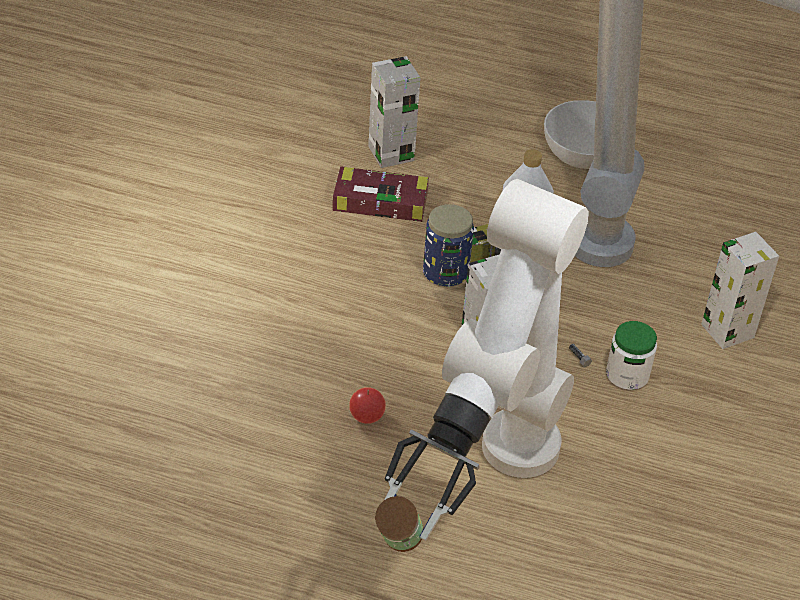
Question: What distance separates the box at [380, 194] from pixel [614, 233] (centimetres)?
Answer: 45 cm.

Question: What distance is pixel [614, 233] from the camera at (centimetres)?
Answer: 287 cm.

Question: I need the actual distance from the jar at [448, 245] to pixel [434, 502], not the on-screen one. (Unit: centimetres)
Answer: 51 cm.

